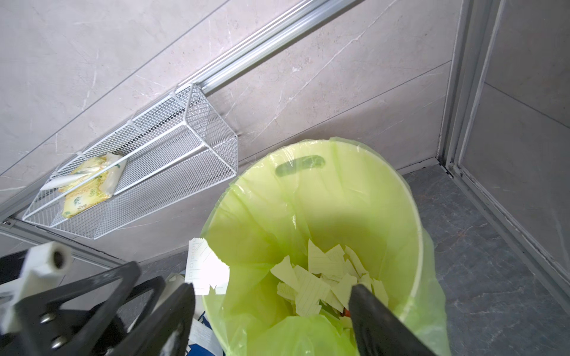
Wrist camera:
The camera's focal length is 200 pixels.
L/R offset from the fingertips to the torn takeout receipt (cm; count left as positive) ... +8.5
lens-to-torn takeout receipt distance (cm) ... 24.4
